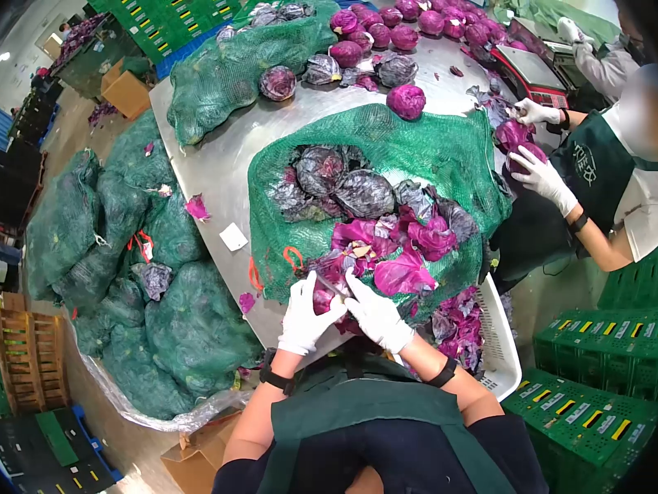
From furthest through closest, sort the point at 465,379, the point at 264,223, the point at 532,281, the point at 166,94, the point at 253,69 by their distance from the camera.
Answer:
the point at 532,281
the point at 166,94
the point at 253,69
the point at 264,223
the point at 465,379

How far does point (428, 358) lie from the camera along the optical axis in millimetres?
368

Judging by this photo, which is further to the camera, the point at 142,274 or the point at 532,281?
the point at 532,281

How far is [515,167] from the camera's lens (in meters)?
0.513

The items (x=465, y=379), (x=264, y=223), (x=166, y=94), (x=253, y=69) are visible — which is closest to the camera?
(x=465, y=379)

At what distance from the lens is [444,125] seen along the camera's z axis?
57.4 centimetres

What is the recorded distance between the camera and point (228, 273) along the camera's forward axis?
0.583 m

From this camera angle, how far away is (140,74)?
61.09 inches

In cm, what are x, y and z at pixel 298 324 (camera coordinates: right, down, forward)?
(-5.4, 13.8, 43.6)

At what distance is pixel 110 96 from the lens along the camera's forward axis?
59.96 inches

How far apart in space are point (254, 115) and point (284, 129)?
121mm

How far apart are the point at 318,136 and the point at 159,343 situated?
93.4 centimetres

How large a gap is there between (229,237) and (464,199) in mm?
596

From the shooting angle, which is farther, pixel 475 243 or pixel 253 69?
pixel 253 69

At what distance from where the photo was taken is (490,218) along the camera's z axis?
0.546 metres

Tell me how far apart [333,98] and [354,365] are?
735 millimetres

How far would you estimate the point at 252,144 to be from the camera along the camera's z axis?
666 millimetres

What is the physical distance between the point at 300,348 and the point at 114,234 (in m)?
0.768

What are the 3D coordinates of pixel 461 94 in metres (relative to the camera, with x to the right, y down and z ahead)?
(0.440, -0.489, 0.629)

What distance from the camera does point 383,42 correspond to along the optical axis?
65.9 cm

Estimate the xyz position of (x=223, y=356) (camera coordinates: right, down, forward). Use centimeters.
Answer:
(-40.2, 42.6, 84.7)

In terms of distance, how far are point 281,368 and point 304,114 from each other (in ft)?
2.188

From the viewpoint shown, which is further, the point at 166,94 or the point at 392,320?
the point at 166,94
